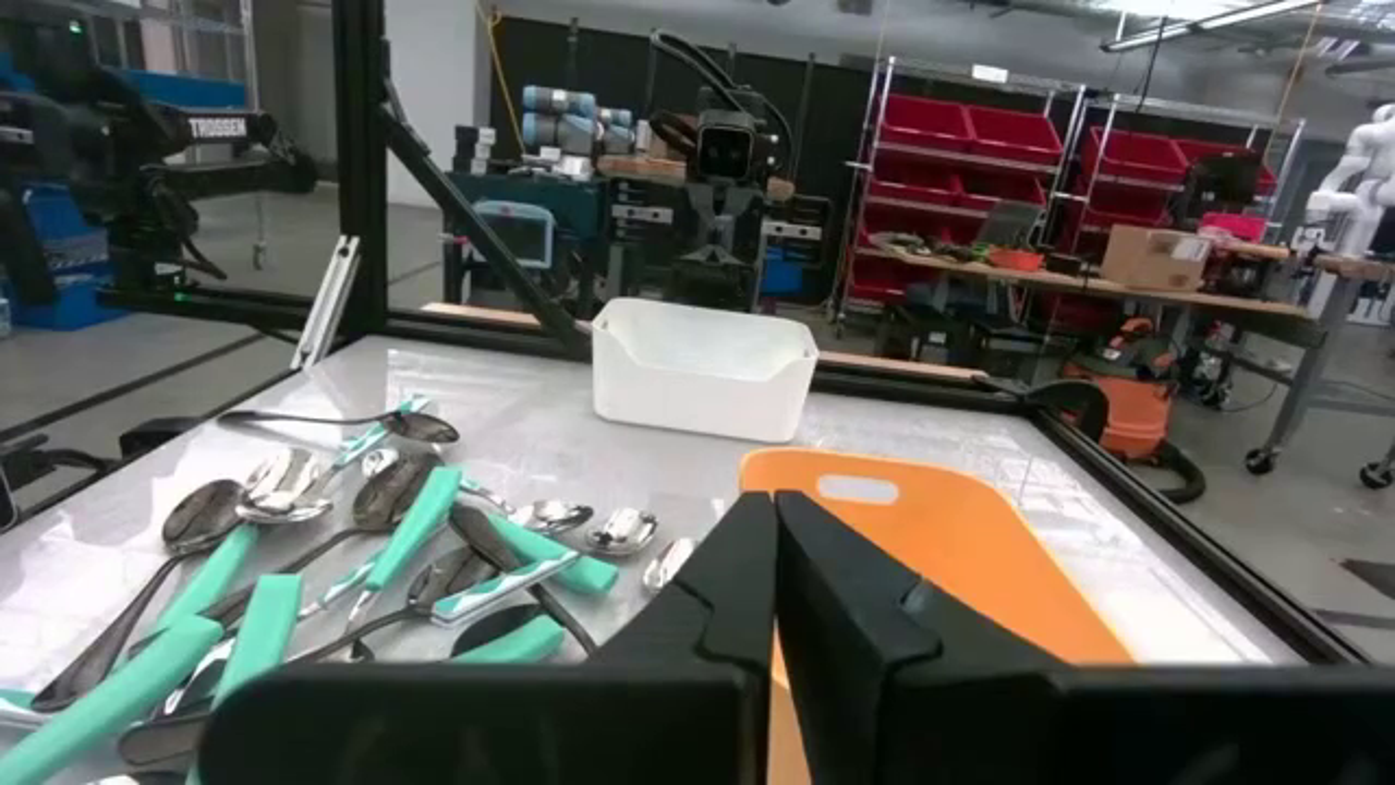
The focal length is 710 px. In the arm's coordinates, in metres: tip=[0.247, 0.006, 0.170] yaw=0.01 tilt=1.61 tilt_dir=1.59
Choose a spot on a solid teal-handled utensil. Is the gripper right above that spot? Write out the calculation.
Solid teal-handled utensil: at (423, 520)
Going straight down, the gripper lands: below the picture
Offset right in the picture ≈ -0.148 m
Offset up in the picture ≈ 0.250 m
Picture right, in the arm's axes = (cos(yaw), sin(yaw)) = (cos(0.01), sin(0.01)) = (1.000, 0.010)
Picture up, in the arm's axes = (-sin(yaw), cos(yaw)) = (-0.010, 1.000)
Move = offset right × picture right + offset up × picture up = -0.148 × (1.000, 0.010) + 0.250 × (-0.010, 1.000) = (-0.150, 0.249) m
Target = tip + move = (0.247, 0.006) + (-0.150, 0.249) = (0.097, 0.255) m
Length of the move = √((-0.150)² + 0.249²) = 0.291 m
Lined up (within 0.02 m)? 0.291 ≥ 0.02, so no
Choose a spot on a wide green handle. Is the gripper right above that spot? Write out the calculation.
Wide green handle: at (118, 701)
Going straight down, the gripper lands: below the picture
Offset right in the picture ≈ -0.201 m
Offset up in the picture ≈ 0.103 m
Picture right, in the arm's axes = (cos(yaw), sin(yaw)) = (cos(0.01), sin(0.01)) = (1.000, 0.010)
Picture up, in the arm's axes = (-sin(yaw), cos(yaw)) = (-0.010, 1.000)
Move = offset right × picture right + offset up × picture up = -0.201 × (1.000, 0.010) + 0.103 × (-0.010, 1.000) = (-0.202, 0.101) m
Target = tip + move = (0.247, 0.006) + (-0.202, 0.101) = (0.045, 0.107) m
Length of the move = √((-0.202)² + 0.101²) = 0.226 m
Lined up (within 0.02 m)? 0.226 ≥ 0.02, so no
